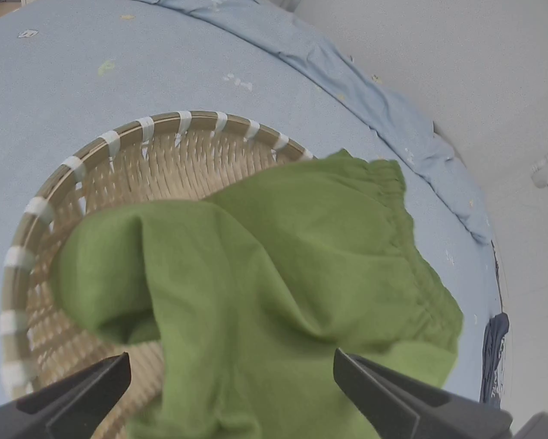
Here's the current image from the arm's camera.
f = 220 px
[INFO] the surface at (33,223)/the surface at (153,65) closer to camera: the surface at (33,223)
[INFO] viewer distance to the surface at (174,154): 159 millimeters
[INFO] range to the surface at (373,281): 138 millimeters
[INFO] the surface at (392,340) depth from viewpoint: 127 millimeters
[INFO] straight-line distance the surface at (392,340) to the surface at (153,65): 425 millimeters
